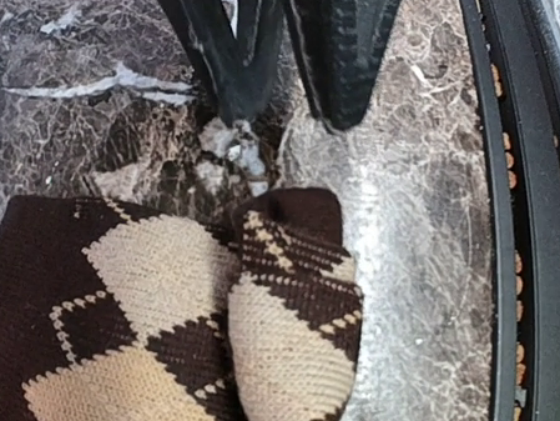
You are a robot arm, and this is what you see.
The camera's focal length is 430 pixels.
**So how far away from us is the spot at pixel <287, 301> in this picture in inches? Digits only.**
3.4

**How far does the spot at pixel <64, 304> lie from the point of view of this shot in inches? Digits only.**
3.8

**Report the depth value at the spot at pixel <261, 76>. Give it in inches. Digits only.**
4.2

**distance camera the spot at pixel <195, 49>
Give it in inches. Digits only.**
3.5

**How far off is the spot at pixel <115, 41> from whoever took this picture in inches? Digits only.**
5.7

